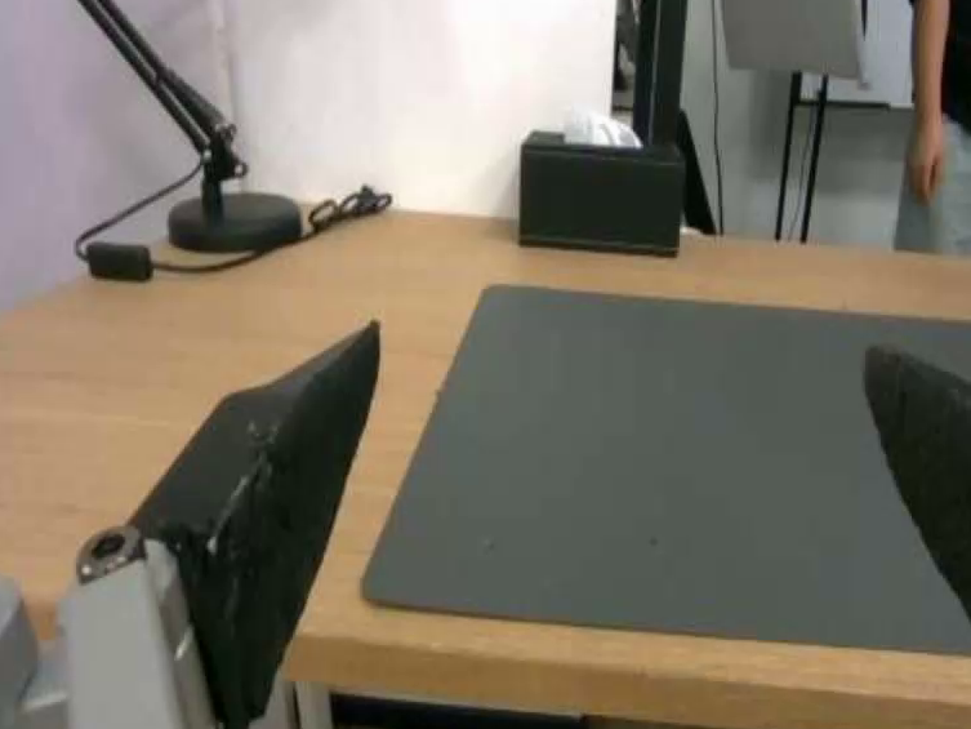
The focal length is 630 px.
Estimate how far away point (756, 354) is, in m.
0.536
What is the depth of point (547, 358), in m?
0.509
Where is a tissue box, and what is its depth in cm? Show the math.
Location: (595, 198)
Endpoints: (521, 188), (683, 199)
Size in pixels = √((683 - 521)² + (199 - 188)²) = 162 px
Real size ≈ 19.4 cm
Depth = focal length · real size / size in pixels = 630 · 19.4 / 162 = 75.4 cm
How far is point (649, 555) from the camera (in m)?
0.324
